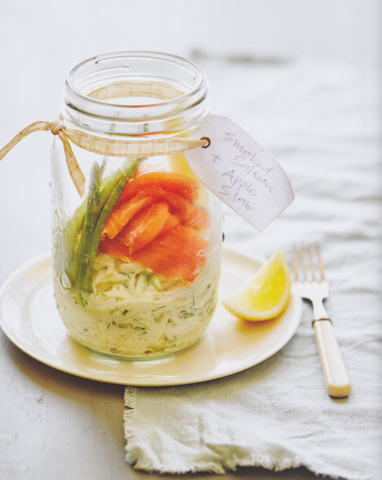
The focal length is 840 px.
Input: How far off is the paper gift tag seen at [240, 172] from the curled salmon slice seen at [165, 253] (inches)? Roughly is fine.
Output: 2 in
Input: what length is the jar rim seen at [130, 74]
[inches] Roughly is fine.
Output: 3 in
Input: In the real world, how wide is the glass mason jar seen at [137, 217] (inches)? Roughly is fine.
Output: 3 in
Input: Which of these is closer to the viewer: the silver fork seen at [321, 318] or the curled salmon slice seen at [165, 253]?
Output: the curled salmon slice
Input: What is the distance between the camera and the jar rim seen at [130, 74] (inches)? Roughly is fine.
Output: 17 in
